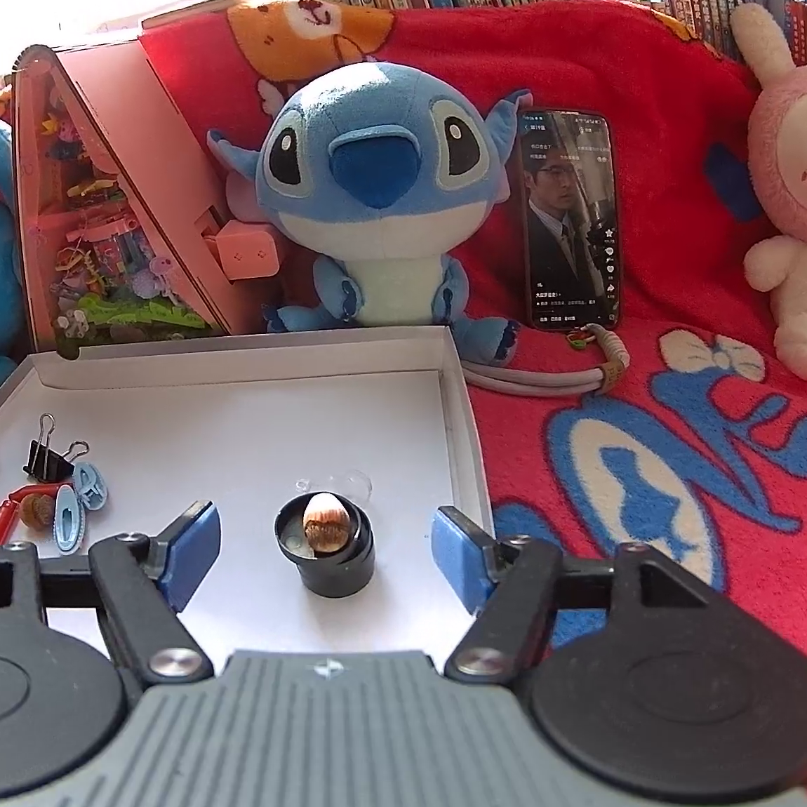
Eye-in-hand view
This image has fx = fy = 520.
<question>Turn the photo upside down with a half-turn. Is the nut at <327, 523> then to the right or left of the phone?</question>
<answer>right</answer>
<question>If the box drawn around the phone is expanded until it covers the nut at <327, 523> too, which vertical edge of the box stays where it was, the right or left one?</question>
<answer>right</answer>
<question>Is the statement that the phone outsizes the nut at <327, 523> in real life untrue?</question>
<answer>no</answer>
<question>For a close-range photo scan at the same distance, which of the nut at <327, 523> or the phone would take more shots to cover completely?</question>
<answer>the phone</answer>
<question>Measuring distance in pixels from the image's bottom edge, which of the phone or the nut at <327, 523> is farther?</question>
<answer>the phone</answer>
